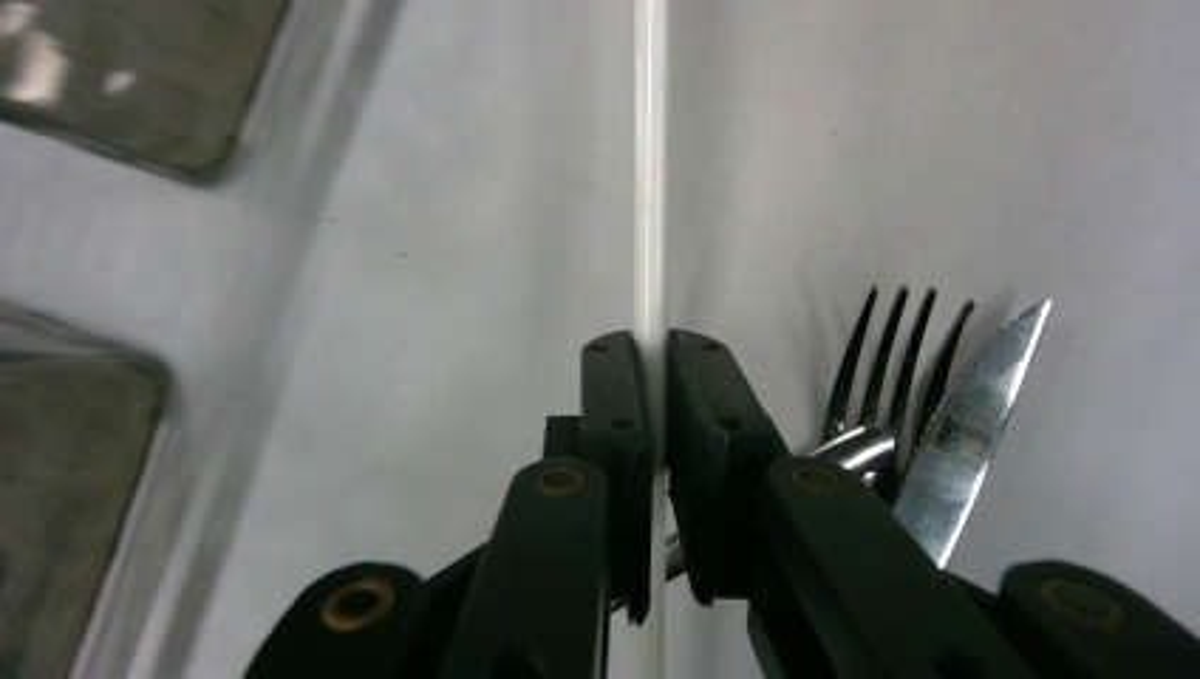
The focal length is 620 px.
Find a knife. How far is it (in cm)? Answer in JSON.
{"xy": [975, 425], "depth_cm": 13.0}
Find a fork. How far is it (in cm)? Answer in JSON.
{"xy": [890, 352], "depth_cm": 13.3}
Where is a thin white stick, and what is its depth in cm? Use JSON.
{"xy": [646, 213], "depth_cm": 9.4}
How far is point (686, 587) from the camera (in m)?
0.132
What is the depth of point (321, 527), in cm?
14.4
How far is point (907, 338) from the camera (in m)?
0.134
